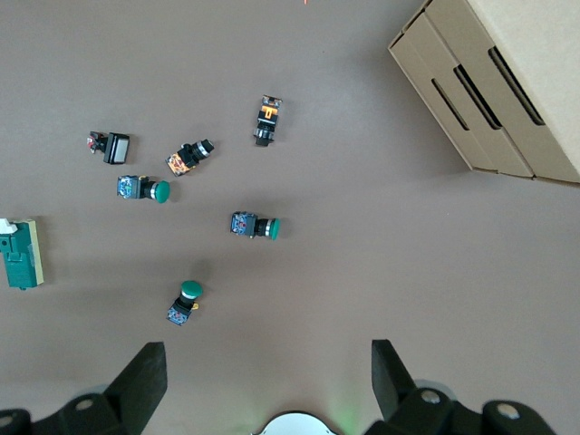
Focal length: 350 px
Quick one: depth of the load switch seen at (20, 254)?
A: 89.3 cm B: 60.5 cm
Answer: B
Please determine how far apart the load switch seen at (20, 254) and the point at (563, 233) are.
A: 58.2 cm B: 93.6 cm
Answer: B
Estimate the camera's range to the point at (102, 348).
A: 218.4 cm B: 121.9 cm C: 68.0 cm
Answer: C
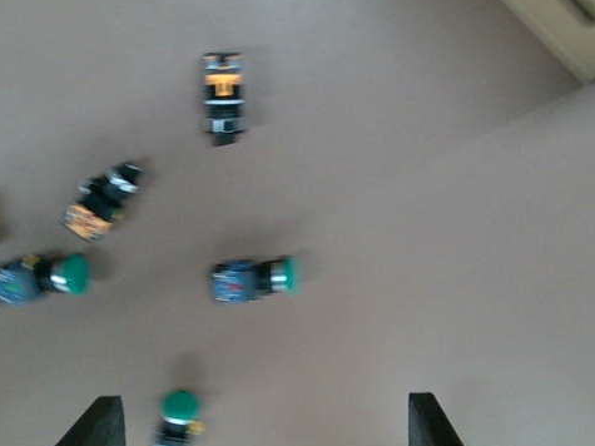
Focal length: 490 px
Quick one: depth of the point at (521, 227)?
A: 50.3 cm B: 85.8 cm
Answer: A
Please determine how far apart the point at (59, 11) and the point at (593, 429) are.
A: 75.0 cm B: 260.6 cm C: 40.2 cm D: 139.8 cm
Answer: A
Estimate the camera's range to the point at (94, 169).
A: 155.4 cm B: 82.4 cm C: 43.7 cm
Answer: C
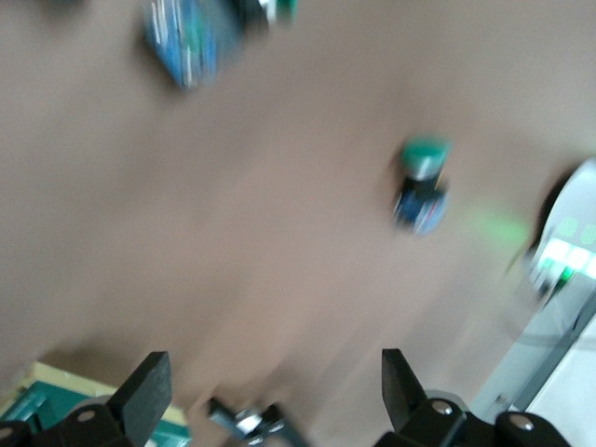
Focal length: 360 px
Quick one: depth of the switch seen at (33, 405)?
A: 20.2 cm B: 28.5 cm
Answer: A
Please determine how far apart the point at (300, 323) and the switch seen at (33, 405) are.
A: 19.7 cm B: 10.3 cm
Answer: A
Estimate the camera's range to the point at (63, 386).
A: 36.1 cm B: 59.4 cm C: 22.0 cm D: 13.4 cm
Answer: C
